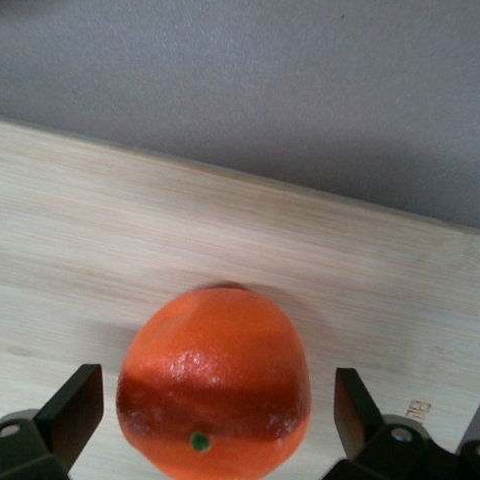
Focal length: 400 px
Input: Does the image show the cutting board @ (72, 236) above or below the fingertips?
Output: In the image, the cutting board @ (72, 236) is above the fingertips.
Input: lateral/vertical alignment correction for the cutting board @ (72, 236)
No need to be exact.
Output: That's 0.06 meters left and 0.06 meters up.
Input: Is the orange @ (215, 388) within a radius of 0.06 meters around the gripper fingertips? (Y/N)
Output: Y
